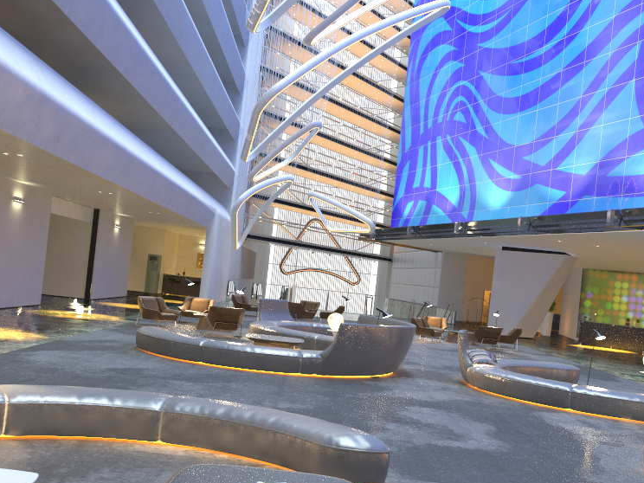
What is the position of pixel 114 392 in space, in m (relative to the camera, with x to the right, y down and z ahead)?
(-1.96, 1.43, 7.19)

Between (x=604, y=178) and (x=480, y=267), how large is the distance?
23.7 m

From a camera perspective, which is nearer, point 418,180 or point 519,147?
point 519,147

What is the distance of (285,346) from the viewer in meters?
15.3

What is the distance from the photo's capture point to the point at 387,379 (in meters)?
13.9

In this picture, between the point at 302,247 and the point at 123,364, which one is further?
the point at 302,247

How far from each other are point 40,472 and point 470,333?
20380mm

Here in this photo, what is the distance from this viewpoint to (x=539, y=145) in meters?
30.5

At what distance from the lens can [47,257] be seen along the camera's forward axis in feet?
94.5

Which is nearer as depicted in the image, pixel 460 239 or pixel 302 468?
pixel 302 468

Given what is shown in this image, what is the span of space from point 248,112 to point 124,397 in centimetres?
2220

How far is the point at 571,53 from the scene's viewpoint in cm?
2925

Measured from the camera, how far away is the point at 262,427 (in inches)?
264

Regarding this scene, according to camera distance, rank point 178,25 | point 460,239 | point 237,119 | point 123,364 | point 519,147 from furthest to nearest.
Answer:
1. point 237,119
2. point 460,239
3. point 519,147
4. point 178,25
5. point 123,364

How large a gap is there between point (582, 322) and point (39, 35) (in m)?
26.5

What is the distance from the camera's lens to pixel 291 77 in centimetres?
2632

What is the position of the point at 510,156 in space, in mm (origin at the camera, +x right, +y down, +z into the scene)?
(7930, -3581, 32545)

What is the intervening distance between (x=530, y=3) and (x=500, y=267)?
11612 mm

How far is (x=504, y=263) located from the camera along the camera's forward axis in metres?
35.7

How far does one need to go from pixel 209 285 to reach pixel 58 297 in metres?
7.90

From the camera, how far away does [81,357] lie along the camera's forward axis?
41.1ft

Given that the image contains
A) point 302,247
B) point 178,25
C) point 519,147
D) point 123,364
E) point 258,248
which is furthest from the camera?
point 258,248

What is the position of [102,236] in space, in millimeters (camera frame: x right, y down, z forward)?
(-8423, -178, 29427)
